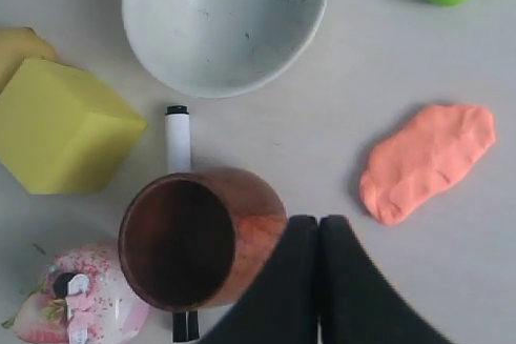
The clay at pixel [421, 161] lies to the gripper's right.
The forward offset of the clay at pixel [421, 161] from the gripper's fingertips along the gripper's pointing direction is 161 mm.
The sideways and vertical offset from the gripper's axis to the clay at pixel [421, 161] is 61 mm to the right and 54 mm down.
